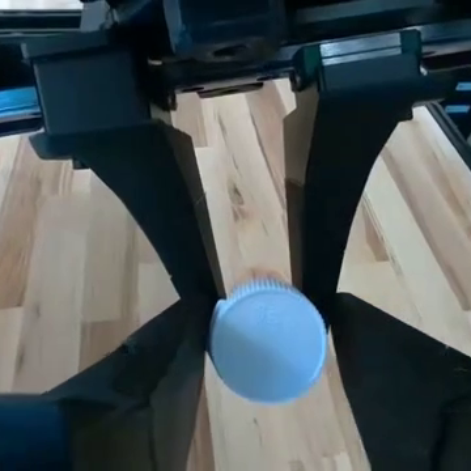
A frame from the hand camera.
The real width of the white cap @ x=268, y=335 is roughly 2.6 cm.
